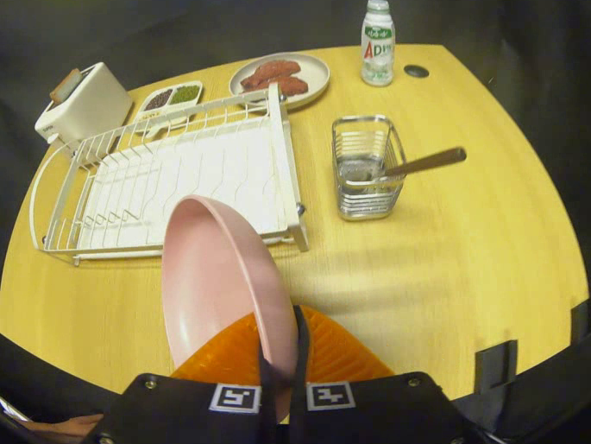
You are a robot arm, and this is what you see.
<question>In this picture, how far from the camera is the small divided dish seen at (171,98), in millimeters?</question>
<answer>540 mm</answer>
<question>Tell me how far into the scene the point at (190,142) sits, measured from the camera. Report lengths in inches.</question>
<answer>18.0 in</answer>
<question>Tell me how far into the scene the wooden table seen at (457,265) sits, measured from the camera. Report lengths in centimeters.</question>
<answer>29.6 cm</answer>
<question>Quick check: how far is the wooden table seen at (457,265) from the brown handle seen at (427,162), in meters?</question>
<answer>0.162 m</answer>
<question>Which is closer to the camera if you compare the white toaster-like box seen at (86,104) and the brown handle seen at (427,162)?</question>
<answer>the brown handle</answer>
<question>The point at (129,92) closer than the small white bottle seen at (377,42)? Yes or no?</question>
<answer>no</answer>
